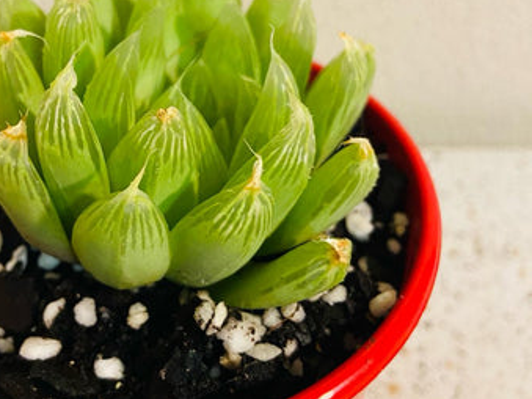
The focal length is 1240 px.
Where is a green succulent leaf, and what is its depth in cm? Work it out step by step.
Position in the image: (69, 150)
Endpoints: (58, 74), (69, 231)
Span in pixels = sqrt((69 - 58)^2 + (231 - 74)^2) = 157 px
Actual span ≈ 2.4 cm
Distance from the camera = focal length * actual span / span in pixels = 1240 * 2.4 / 157 = 19.0 cm
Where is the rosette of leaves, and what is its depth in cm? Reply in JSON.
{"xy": [178, 128], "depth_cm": 18.6}
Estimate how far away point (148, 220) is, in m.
0.183
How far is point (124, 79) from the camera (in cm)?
19.5
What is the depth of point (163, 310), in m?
0.208
